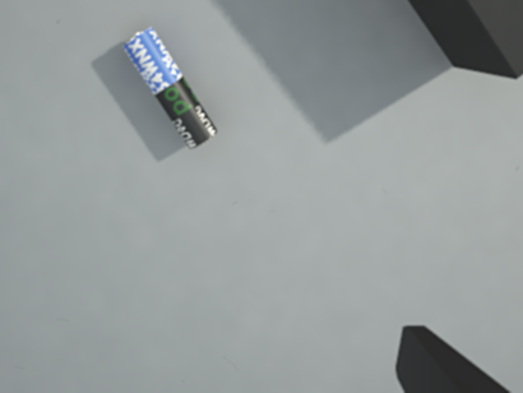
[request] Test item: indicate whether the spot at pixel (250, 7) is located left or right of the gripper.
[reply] Right.
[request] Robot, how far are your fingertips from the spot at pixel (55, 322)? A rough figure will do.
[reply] Around 234 mm.
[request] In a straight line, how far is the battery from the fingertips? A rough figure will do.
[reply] Around 161 mm.
